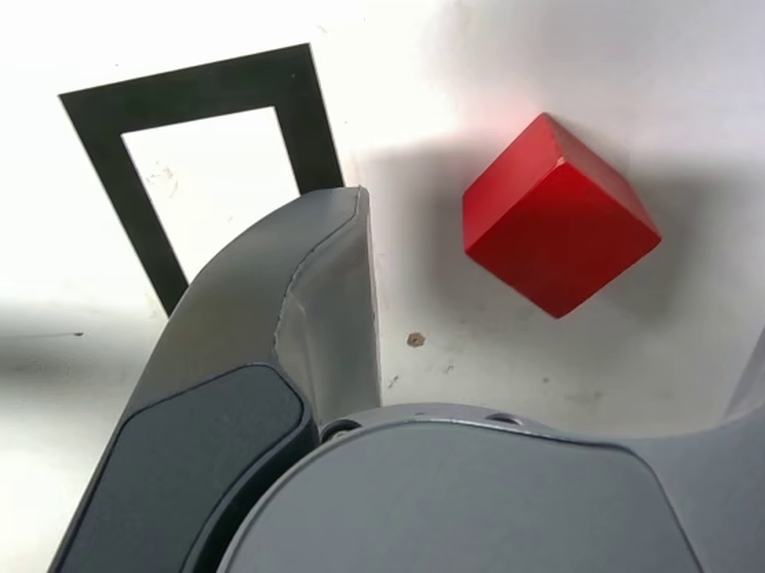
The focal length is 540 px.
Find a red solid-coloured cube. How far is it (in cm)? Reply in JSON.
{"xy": [556, 222], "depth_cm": 15.2}
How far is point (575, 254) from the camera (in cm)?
15.6
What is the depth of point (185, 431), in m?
0.068
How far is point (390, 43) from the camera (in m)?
0.170
